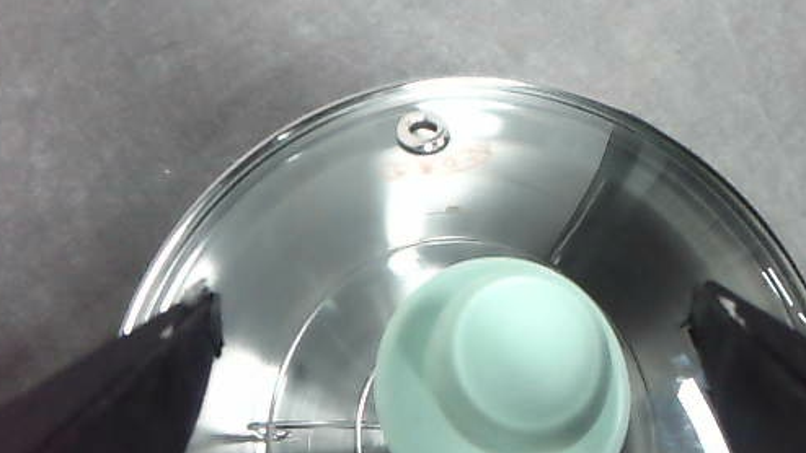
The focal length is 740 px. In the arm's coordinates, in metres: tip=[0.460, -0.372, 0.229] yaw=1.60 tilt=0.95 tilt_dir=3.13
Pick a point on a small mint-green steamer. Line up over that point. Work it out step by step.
Small mint-green steamer: pixel (501, 387)
Where the gripper would land: (462, 313)
Offset right in the picture ≈ 0.007 m
Offset up in the picture ≈ -0.011 m
Picture right, in the arm's axes = (cos(yaw), sin(yaw)) = (cos(1.60), sin(1.60)) = (-0.029, 1.000)
Picture up, in the arm's axes = (-sin(yaw), cos(yaw)) = (-1.000, -0.029)
Move = offset right × picture right + offset up × picture up = 0.007 × (-0.029, 1.000) + (-0.011) × (-1.000, -0.029) = (0.011, 0.007) m
New position = tip + move = (0.460, -0.372) + (0.011, 0.007) = (0.471, -0.365) m
Length of the move = √(0.011² + 0.007²) = 0.013 m
Lined up to begin with (within 0.02 m)? 0.013 < 0.02, so yes
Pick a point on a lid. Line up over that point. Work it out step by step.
Lid: pixel (410, 180)
Where the gripper would land: (462, 313)
Offset right in the picture ≈ -0.010 m
Offset up in the picture ≈ 0.053 m
Picture right, in the arm's axes = (cos(yaw), sin(yaw)) = (cos(1.60), sin(1.60)) = (-0.029, 1.000)
Picture up, in the arm's axes = (-sin(yaw), cos(yaw)) = (-1.000, -0.029)
Move = offset right × picture right + offset up × picture up = -0.010 × (-0.029, 1.000) + 0.053 × (-1.000, -0.029) = (-0.053, -0.012) m
New position = tip + move = (0.460, -0.372) + (-0.053, -0.012) = (0.407, -0.384) m
Length of the move = √((-0.053)² + (-0.012)²) = 0.054 m
Lined up to begin with (within 0.02 m)? 0.054 ≥ 0.02, so no
